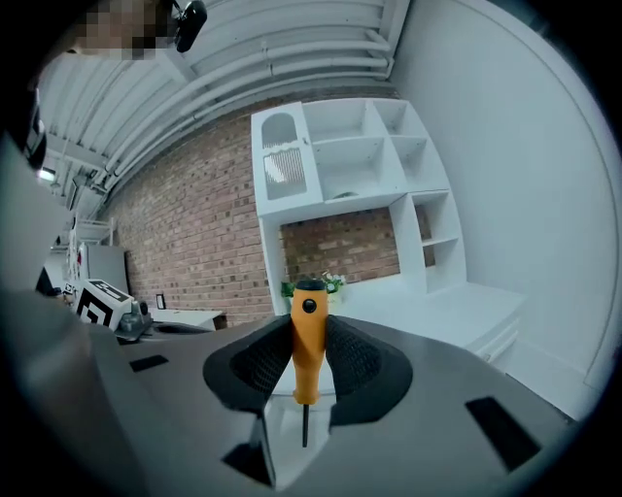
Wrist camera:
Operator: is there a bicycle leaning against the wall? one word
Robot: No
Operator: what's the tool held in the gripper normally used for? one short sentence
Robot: It's used for turning screws to tighten or loosen them.
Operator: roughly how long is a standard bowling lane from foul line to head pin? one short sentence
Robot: It's about 60 feet, or roughly 18.3 meters.
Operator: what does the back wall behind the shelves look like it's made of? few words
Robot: Reddish-brown brick
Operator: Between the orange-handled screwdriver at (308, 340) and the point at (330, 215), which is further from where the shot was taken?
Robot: Looks like the point at (330, 215).
